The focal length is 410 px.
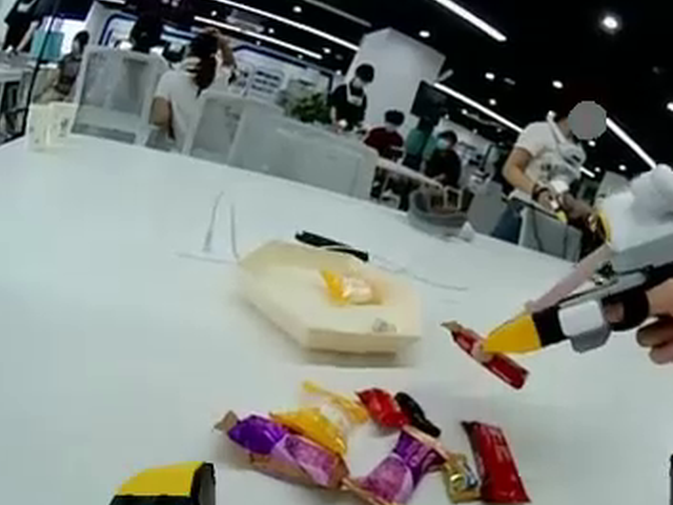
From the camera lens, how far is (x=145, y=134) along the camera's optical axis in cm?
183.4

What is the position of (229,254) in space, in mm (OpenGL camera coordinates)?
(-137, -1, -504)

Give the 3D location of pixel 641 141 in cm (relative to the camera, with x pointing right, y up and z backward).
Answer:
(407.9, 164.2, -424.7)

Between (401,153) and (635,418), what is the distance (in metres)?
3.956

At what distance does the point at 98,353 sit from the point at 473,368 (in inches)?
14.42

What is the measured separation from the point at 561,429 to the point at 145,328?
39.5cm

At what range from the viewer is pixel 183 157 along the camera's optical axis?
973 millimetres

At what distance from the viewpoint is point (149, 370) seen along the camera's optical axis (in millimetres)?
262

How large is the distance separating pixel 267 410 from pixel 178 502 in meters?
0.191

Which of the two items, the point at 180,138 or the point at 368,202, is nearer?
the point at 368,202

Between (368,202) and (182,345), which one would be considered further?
(368,202)

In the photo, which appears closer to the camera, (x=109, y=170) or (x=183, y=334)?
(x=183, y=334)

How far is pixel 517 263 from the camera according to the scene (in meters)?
1.058

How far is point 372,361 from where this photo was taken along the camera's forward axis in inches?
14.51

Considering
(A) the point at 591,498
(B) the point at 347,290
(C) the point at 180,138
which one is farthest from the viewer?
(C) the point at 180,138

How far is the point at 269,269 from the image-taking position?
1.538 feet

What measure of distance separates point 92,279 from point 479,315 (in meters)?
0.517

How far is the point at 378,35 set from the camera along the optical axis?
5.132 metres

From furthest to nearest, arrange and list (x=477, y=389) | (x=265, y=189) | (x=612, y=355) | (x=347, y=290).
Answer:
(x=265, y=189)
(x=612, y=355)
(x=347, y=290)
(x=477, y=389)

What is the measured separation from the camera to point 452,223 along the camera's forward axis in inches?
40.66

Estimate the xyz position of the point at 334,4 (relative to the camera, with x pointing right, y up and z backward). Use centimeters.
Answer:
(-23.0, 347.8, -496.4)

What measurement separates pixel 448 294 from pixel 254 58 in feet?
19.127

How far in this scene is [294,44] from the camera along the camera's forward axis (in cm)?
545.0
